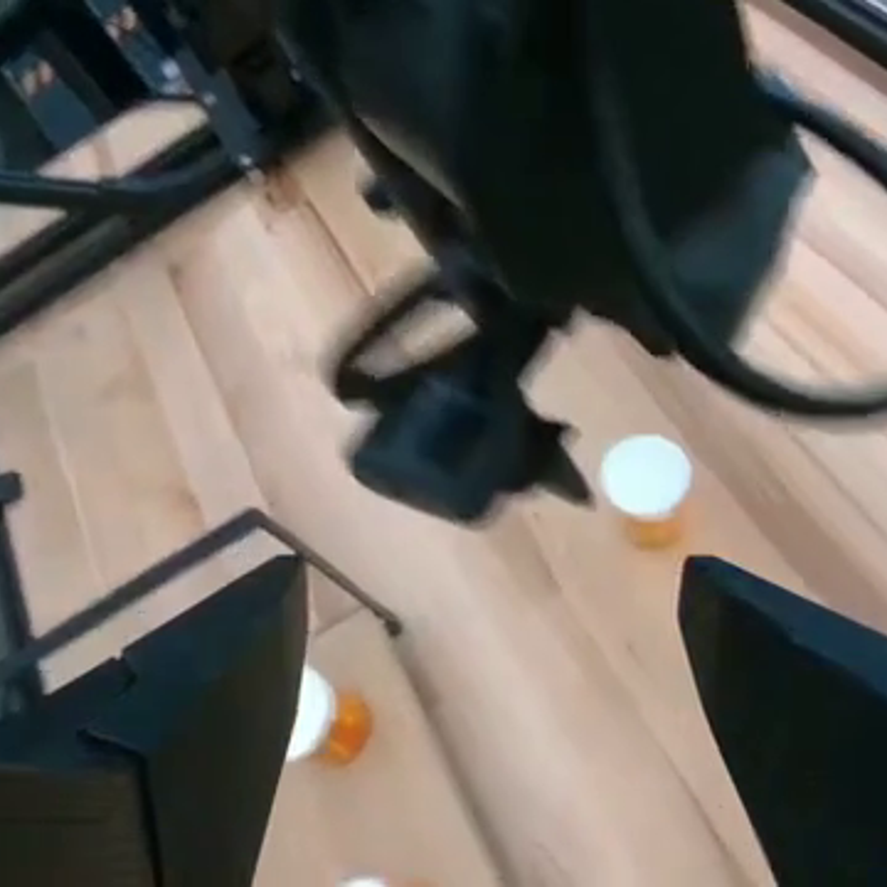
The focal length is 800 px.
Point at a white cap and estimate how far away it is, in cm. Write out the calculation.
Position in the image: (644, 476)
Edge pixels: (599, 476), (691, 476)
Size in the image = 691 - 599 = 92 px
Real size ≈ 4.5 cm
Distance = focal length × real size / size in the image = 800 × 4.5 / 92 = 39.1 cm
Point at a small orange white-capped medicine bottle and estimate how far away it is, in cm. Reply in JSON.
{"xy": [331, 728], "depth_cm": 38.8}
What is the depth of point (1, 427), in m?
0.666
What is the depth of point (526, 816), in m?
0.417
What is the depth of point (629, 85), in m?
0.138
